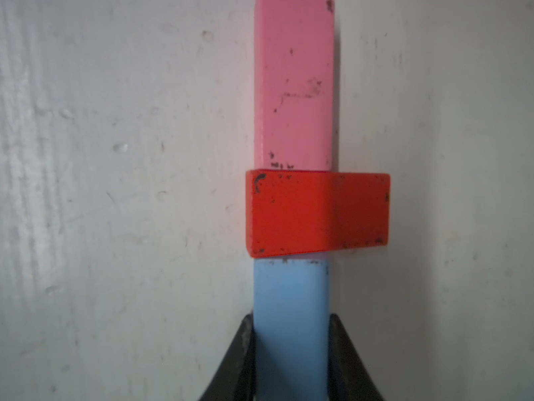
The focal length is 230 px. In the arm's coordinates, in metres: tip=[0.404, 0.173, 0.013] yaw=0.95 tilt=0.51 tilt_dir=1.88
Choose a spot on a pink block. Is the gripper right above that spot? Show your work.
Pink block: at (293, 24)
Spot straight below the gripper: (292, 326)
Error right in the image ~ -0.003 m
Error up in the image ~ 0.109 m
Image right, in the arm's axes = (cos(yaw), sin(yaw)) = (cos(0.95), sin(0.95)) = (0.582, 0.813)
Image up, in the arm's axes = (-sin(yaw), cos(yaw)) = (-0.813, 0.582)
Move = error right * image right + error up * image up = -0.003 * (0.582, 0.813) + 0.109 * (-0.813, 0.582) = (-0.090, 0.061) m
Goal = tip + move = (0.404, 0.173) + (-0.090, 0.061) = (0.314, 0.234) m
Distance to move = sqrt((-0.090)**2 + 0.061**2) = 0.109 m
Lined up (within 0.02 m)? 0.109 >= 0.02, so no
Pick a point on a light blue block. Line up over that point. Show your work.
Light blue block: at (291, 281)
Spot straight below the gripper: (292, 326)
Error right in the image ~ -0.004 m
Error up in the image ~ 0.023 m
Image right, in the arm's axes = (cos(yaw), sin(yaw)) = (cos(0.95), sin(0.95)) = (0.582, 0.813)
Image up, in the arm's axes = (-sin(yaw), cos(yaw)) = (-0.813, 0.582)
Move = error right * image right + error up * image up = -0.004 * (0.582, 0.813) + 0.023 * (-0.813, 0.582) = (-0.021, 0.010) m
Goal = tip + move = (0.404, 0.173) + (-0.021, 0.010) = (0.383, 0.183) m
Distance to move = sqrt((-0.021)**2 + 0.010**2) = 0.023 m
Lined up to begin with (within 0.02 m)? 0.023 >= 0.02, so no
